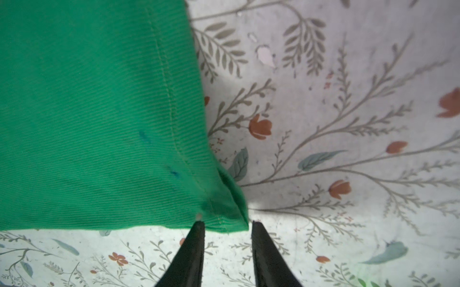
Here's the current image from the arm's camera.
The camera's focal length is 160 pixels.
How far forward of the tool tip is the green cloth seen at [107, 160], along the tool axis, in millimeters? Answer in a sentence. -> The gripper's remaining advance to be level with the green cloth seen at [107, 160] is 19 millimeters.
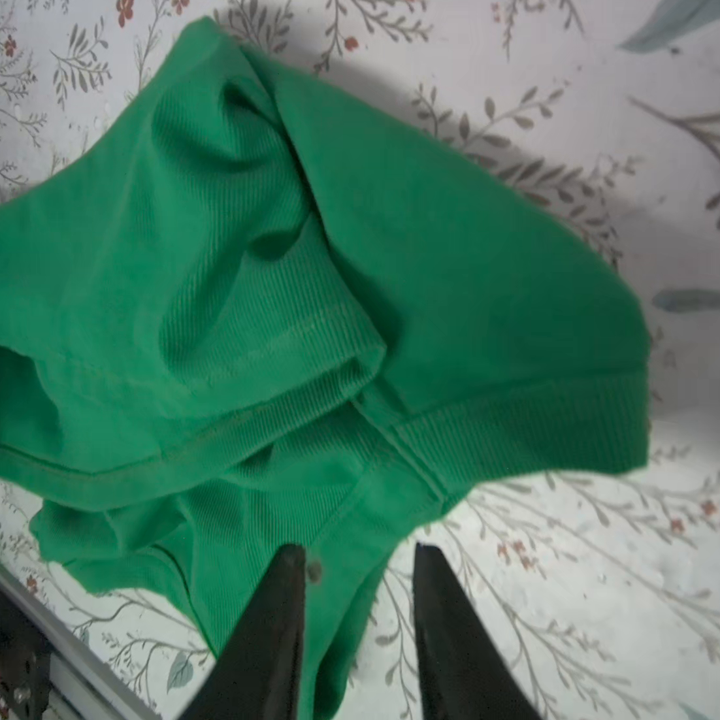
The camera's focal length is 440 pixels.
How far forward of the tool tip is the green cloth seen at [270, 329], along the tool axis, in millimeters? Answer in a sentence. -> The gripper's remaining advance to be level with the green cloth seen at [270, 329] is 62 millimeters.
